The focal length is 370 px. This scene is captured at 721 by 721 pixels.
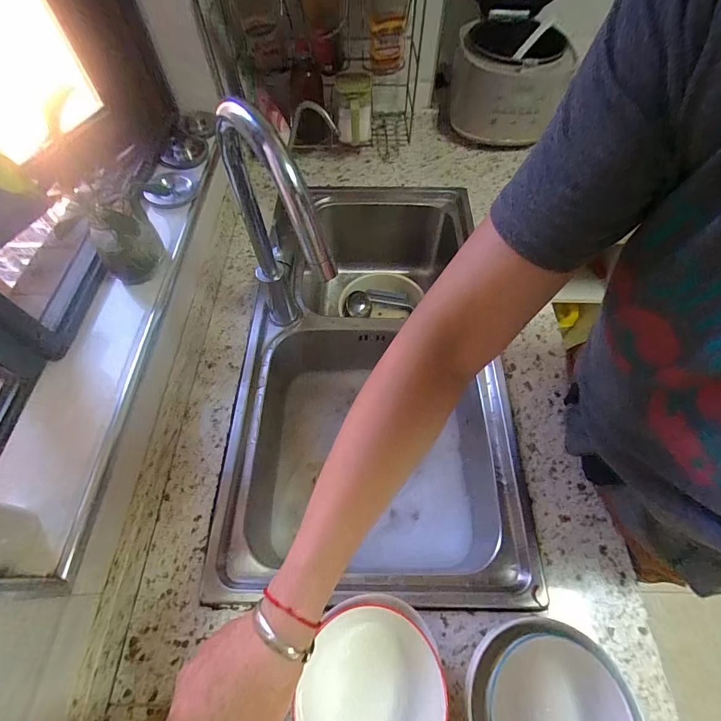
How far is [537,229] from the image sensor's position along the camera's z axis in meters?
0.22

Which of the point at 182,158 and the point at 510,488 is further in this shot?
the point at 182,158

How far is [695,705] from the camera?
0.96m

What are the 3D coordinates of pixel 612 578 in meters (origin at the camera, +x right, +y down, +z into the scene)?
(0.297, 0.256, 0.435)

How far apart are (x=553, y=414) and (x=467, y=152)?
0.65m

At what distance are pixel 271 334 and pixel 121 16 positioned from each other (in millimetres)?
536

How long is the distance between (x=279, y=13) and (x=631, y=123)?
30.38 inches

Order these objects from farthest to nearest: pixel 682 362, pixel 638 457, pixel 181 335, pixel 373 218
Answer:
pixel 373 218, pixel 181 335, pixel 638 457, pixel 682 362

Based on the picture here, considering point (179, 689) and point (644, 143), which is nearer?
point (644, 143)

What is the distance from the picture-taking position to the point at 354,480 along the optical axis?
25.9cm

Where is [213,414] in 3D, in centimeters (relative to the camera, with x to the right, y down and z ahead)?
(-21.3, 7.8, 53.5)

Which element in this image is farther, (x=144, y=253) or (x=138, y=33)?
(x=138, y=33)

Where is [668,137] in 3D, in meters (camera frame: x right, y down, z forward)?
(0.147, -0.106, 0.177)

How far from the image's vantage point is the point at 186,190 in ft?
1.99

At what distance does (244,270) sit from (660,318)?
614mm

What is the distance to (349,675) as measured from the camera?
0.36 m

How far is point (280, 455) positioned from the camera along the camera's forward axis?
0.65 meters

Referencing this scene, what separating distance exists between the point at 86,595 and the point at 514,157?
1.05m

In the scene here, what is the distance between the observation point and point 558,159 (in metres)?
0.20

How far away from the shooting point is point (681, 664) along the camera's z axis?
3.274 ft

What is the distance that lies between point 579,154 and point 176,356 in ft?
1.70

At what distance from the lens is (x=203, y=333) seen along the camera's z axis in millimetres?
585

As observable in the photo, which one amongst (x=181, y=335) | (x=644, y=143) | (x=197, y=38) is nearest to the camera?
(x=644, y=143)
